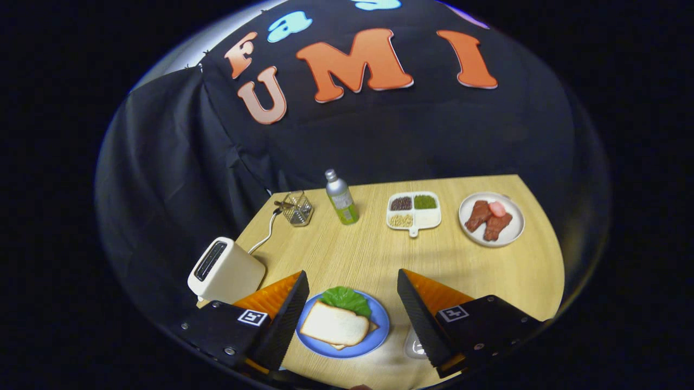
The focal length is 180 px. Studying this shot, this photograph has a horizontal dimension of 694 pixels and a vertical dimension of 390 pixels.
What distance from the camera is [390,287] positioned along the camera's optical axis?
342 mm

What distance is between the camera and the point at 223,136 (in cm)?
81.3

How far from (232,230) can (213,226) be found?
14.9 centimetres

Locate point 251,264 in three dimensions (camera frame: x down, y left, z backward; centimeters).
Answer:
(20.2, 28.3, -41.6)

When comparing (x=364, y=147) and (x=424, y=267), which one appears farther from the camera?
(x=364, y=147)

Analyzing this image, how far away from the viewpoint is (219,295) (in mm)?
288

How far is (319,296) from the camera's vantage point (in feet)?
1.107

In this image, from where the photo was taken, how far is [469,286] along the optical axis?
27.6 cm

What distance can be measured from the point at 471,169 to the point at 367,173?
0.444 m

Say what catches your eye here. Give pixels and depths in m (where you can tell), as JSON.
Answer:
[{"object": "clear small tray", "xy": [415, 347]}, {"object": "wire holder", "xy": [297, 208]}, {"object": "leafy greens", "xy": [347, 298], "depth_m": 0.319}, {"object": "white toaster", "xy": [224, 271], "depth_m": 0.327}, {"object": "blue plate", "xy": [379, 330], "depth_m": 0.252}]

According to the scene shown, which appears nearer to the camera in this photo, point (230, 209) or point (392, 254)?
point (392, 254)

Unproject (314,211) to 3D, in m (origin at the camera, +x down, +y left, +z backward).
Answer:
(0.041, 0.143, -0.670)

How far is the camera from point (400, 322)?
0.265m

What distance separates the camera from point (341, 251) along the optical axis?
0.473 metres

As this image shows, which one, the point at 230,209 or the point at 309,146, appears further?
the point at 230,209

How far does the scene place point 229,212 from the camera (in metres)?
0.918

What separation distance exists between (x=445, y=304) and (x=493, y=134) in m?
0.644

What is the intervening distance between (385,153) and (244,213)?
0.933 metres
